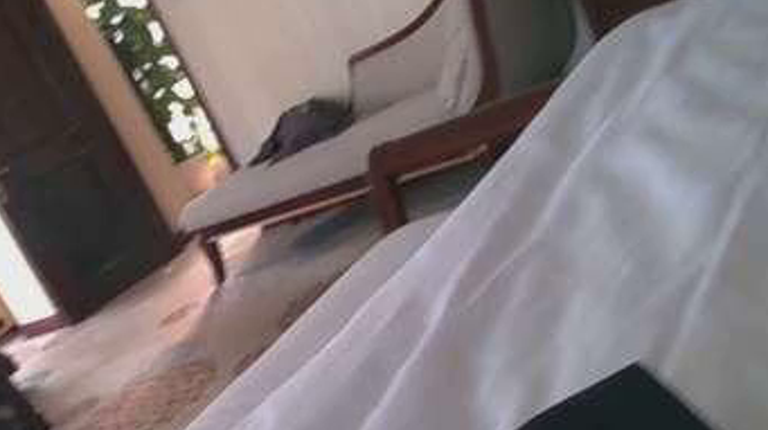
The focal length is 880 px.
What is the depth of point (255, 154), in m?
4.515
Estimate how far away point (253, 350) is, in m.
2.952
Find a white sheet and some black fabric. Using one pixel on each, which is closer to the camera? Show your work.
White sheet: at (746, 205), depth ≈ 57.2 cm
Black fabric: at (311, 122), depth ≈ 379.7 cm
Comparison: 57.2 < 379.7
Closer: white sheet
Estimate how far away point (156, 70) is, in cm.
521.9
